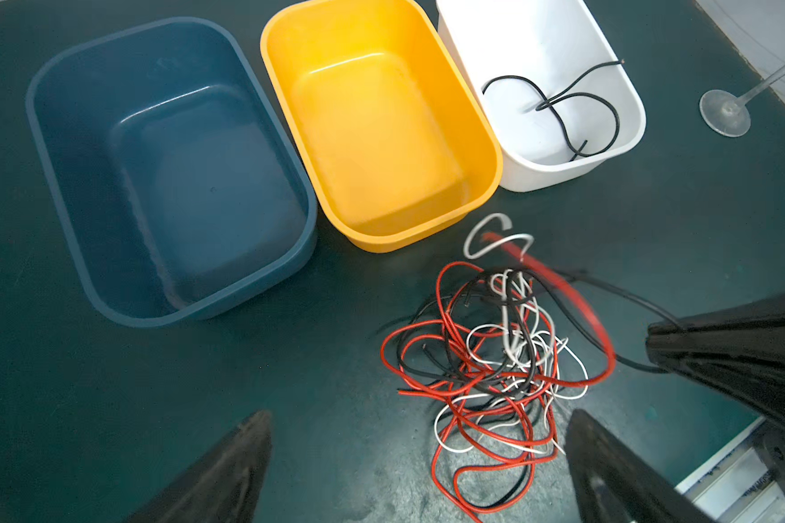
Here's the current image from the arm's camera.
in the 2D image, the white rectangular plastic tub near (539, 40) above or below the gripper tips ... above
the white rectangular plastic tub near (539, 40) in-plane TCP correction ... right 0.155 meters, then up 0.150 meters
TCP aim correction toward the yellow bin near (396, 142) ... left 0.023 meters, then up 0.047 meters
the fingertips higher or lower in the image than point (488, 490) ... higher
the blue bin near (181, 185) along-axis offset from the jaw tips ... 0.227 meters
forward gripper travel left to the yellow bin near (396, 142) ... 0.285 meters
